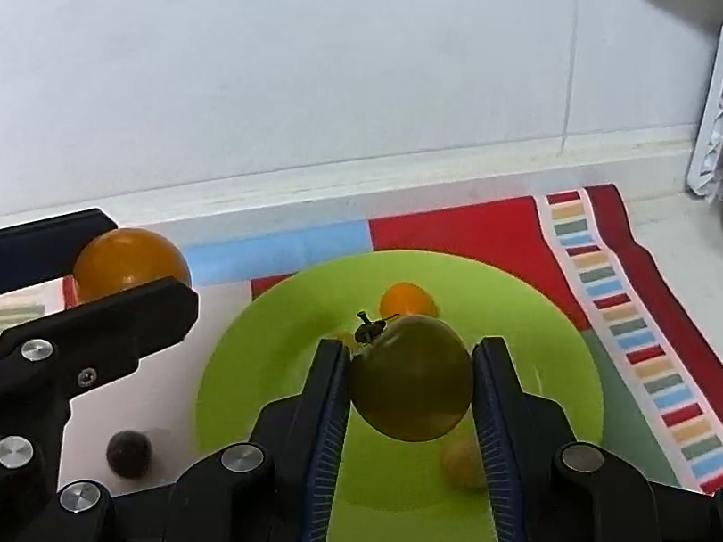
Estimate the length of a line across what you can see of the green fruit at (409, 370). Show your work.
Actual size ≈ 2.9 cm
Edges: (406, 309), (414, 442)
Size in the image = √((414 - 406)² + (442 - 309)²) = 133 px
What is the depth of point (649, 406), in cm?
28.1
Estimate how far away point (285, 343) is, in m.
0.317
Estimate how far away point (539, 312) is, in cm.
32.2
